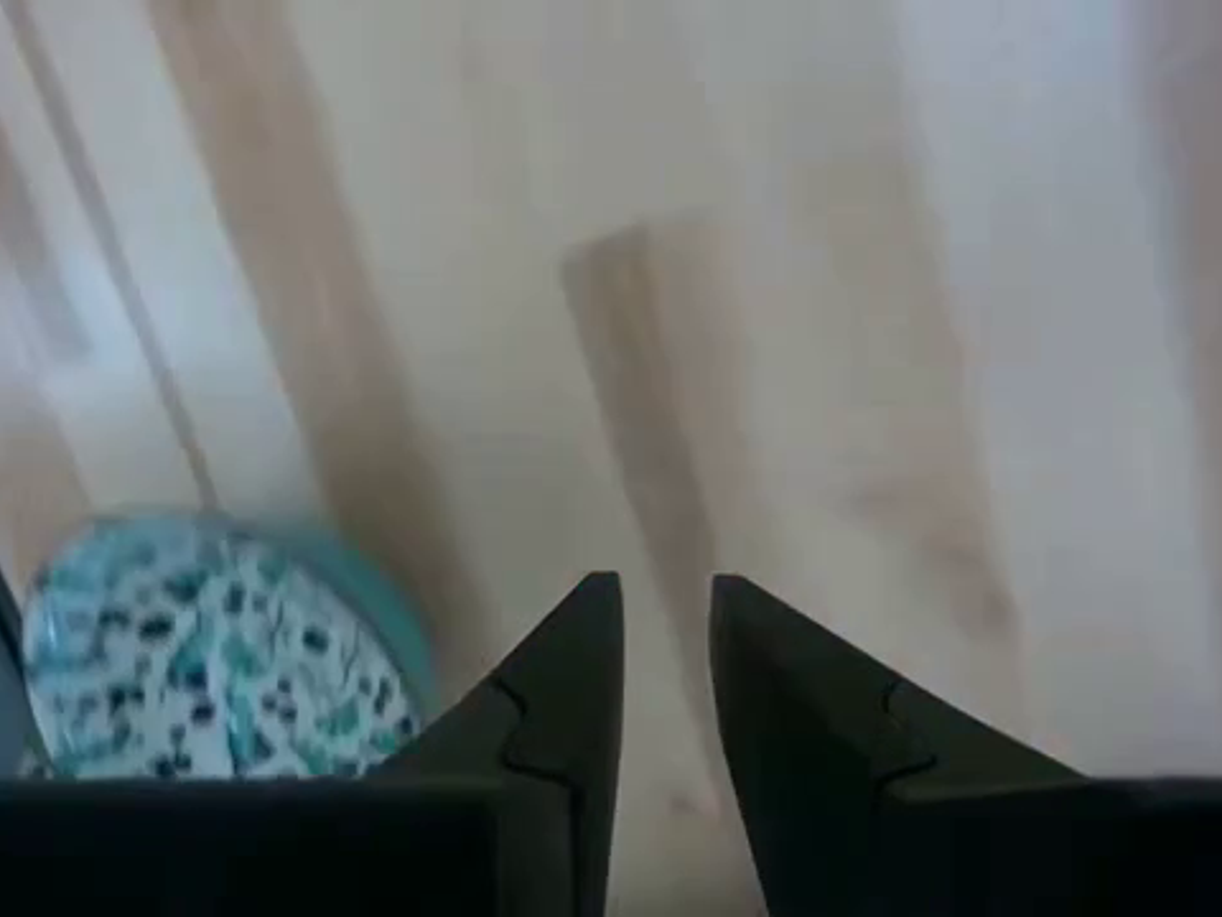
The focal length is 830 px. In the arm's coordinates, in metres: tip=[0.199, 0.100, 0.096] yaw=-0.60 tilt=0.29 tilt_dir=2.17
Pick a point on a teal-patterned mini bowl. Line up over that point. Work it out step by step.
Teal-patterned mini bowl: pixel (230, 658)
Where the gripper would land: (742, 438)
Error right in the image ≈ -0.144 m
Error up in the image ≈ -0.072 m
Image right, in the arm's axes = (cos(yaw), sin(yaw)) = (cos(-0.60), sin(-0.60)) = (0.825, -0.565)
Image up, in the arm's axes = (-sin(yaw), cos(yaw)) = (0.565, 0.825)
Move = error right × image right + error up × image up = -0.144 × (0.825, -0.565) + (-0.072) × (0.565, 0.825) = (-0.159, 0.022) m
Goal = tip + move = (0.199, 0.100) + (-0.159, 0.022) = (0.040, 0.122) m
Distance to move = √((-0.159)² + 0.022²) = 0.161 m
Already lined up (within 0.02 m)? 0.161 ≥ 0.02, so no
